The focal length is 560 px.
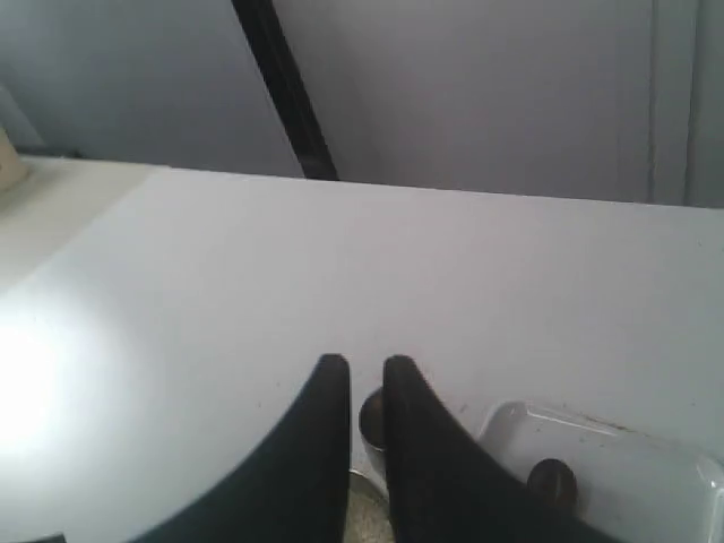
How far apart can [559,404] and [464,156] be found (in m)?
0.76

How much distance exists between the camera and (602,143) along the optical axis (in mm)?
1032

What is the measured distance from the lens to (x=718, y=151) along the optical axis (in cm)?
90.5

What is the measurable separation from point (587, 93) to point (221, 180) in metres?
0.75

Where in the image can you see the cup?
(371,419)

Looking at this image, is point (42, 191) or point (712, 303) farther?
point (42, 191)

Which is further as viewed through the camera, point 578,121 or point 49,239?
point 49,239

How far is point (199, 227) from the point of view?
1.07m

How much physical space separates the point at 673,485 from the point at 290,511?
500mm

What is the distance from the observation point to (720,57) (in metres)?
0.82

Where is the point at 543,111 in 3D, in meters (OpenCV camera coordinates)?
(0.342, -0.252, 1.051)

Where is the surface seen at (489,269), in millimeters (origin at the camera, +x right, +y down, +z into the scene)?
(167, 32, 727)

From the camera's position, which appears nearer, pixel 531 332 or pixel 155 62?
pixel 531 332

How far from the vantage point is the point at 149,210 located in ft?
3.94

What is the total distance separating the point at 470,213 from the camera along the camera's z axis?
32.95 inches

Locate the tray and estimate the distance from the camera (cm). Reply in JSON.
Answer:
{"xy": [645, 453], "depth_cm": 48.2}

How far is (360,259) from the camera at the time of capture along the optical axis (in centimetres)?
83.0

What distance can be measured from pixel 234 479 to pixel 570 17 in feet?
3.31

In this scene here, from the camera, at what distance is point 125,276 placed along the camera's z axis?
1.01 m
